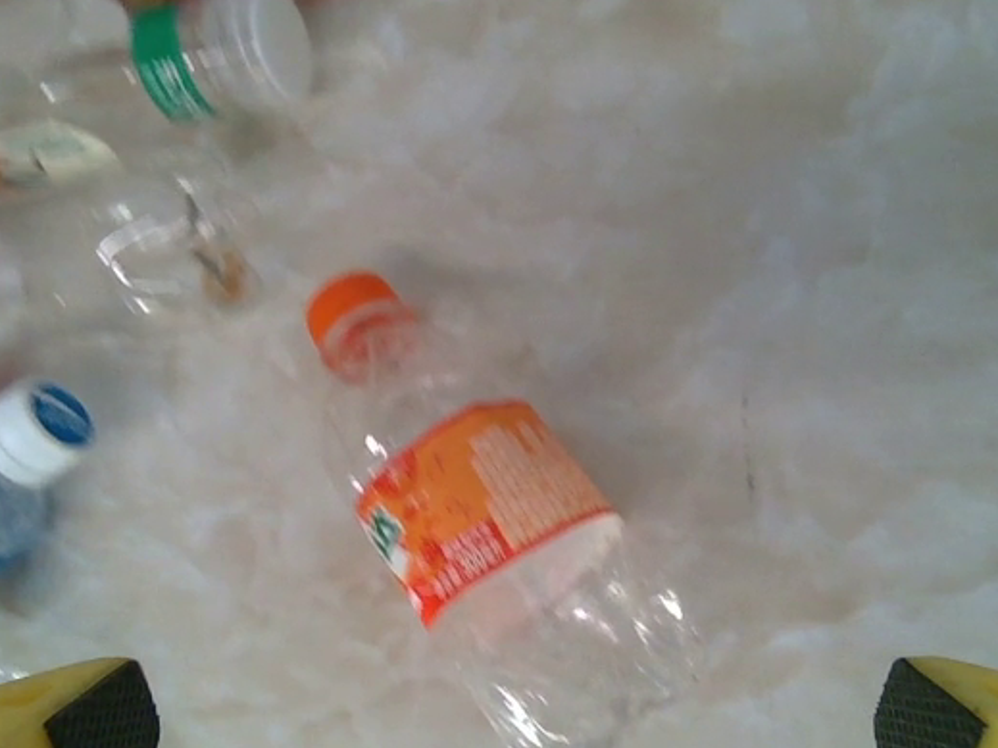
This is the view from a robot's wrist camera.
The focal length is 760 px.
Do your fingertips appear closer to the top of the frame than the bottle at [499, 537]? no
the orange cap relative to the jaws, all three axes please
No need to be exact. left 49 millimetres / up 5 millimetres / forward 159 millimetres
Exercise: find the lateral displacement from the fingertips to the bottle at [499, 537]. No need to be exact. left 4 millimetres
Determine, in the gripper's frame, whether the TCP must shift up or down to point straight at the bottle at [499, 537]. down
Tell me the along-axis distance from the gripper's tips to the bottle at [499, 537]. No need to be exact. 79 millimetres
